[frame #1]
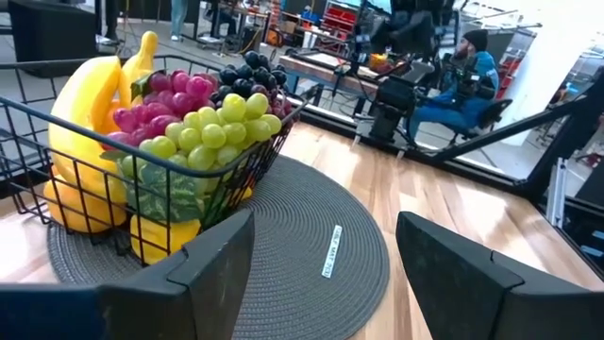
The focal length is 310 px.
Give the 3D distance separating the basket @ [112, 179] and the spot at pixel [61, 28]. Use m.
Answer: 3.050 metres
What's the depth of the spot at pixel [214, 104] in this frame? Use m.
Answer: 0.286 metres
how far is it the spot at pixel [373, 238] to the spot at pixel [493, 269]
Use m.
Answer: 0.341 metres
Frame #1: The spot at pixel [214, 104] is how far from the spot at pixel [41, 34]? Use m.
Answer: 2.940 metres
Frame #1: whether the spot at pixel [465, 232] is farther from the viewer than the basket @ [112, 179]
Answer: yes
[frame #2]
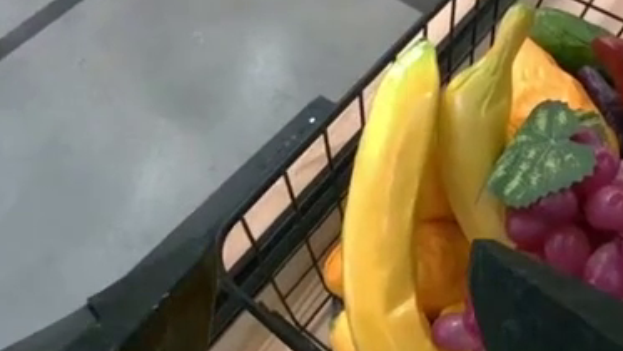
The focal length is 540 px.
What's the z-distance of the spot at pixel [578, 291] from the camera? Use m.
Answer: 0.082 metres
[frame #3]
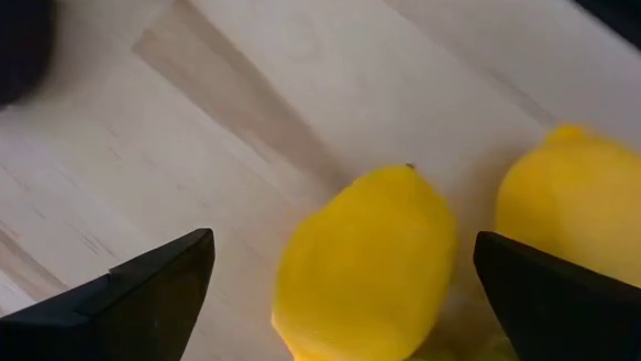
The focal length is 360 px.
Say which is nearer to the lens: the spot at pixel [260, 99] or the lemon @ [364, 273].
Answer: the lemon @ [364, 273]
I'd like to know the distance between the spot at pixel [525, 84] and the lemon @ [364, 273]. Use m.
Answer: 0.110 metres
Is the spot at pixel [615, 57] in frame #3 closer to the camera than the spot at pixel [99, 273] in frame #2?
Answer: yes
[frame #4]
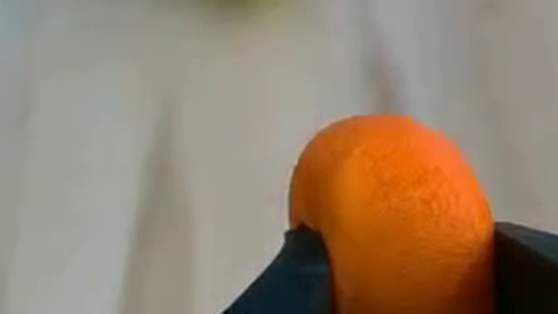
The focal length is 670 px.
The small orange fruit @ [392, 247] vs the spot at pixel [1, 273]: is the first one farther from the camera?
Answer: no
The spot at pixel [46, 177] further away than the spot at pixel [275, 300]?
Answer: yes
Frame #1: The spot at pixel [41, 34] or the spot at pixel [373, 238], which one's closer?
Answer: the spot at pixel [373, 238]
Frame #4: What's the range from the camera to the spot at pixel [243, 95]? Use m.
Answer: 0.302 metres
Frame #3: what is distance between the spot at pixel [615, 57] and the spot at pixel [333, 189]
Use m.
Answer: 0.131 metres
